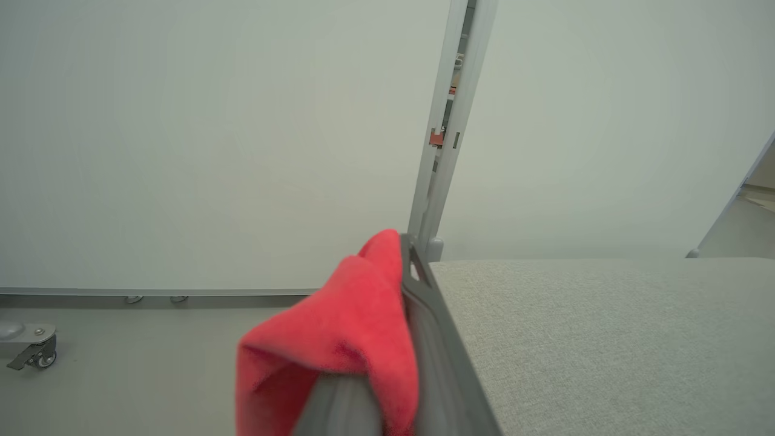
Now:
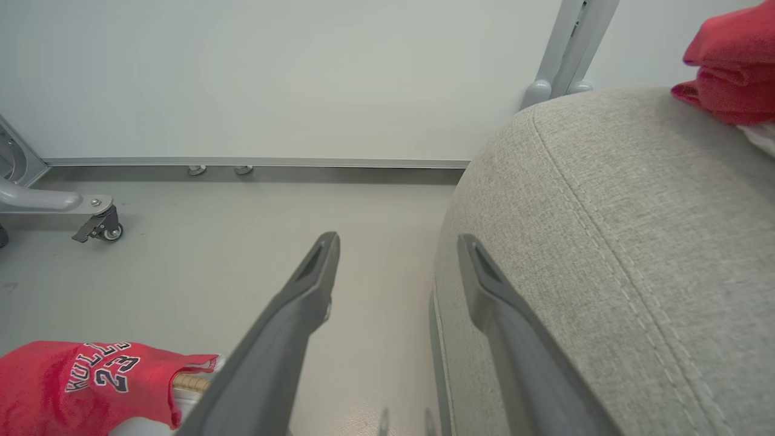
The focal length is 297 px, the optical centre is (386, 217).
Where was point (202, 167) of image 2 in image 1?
[140, 296]
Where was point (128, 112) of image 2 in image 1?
[89, 253]
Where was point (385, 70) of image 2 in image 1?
[305, 231]
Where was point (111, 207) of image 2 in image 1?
[53, 336]
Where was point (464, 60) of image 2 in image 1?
[358, 226]
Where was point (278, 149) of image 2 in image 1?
[216, 282]
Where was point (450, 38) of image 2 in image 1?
[348, 214]
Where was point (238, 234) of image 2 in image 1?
[169, 358]
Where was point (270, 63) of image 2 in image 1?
[221, 224]
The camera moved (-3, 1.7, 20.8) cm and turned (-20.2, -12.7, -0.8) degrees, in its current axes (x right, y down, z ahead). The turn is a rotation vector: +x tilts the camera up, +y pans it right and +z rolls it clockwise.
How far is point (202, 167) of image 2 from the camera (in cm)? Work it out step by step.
In image 1: (140, 296)
Lens distortion: too large to triangulate
Depth ~ 65.6 cm
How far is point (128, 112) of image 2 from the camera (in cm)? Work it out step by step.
In image 1: (89, 253)
Lens distortion: too large to triangulate
Depth ~ 49.6 cm
